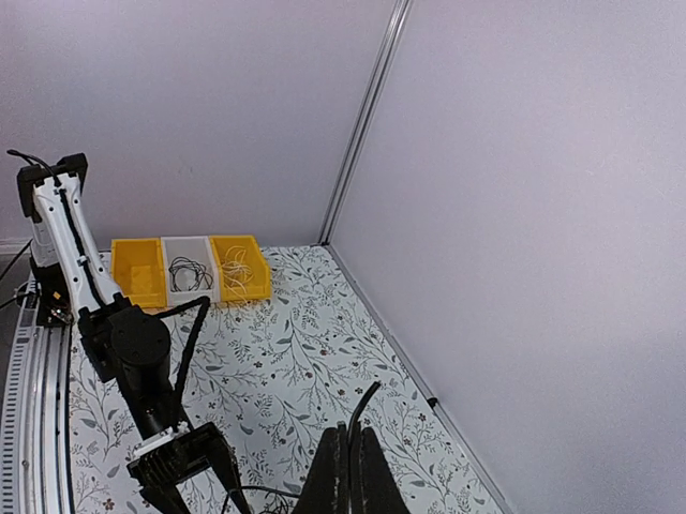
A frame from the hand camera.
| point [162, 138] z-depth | 77 cm. |
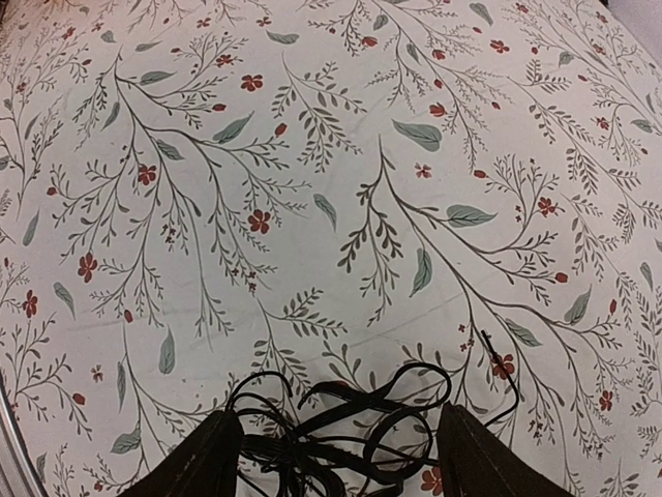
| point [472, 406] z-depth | 17 cm. |
